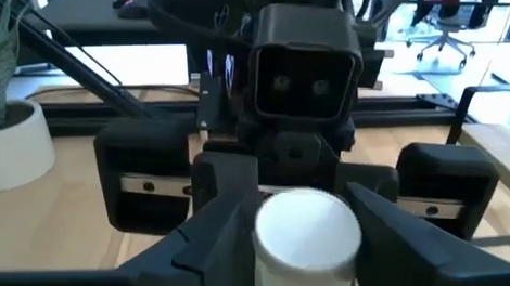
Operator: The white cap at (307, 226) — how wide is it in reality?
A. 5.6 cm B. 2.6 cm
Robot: B. 2.6 cm
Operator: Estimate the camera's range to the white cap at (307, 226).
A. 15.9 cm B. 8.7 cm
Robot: B. 8.7 cm
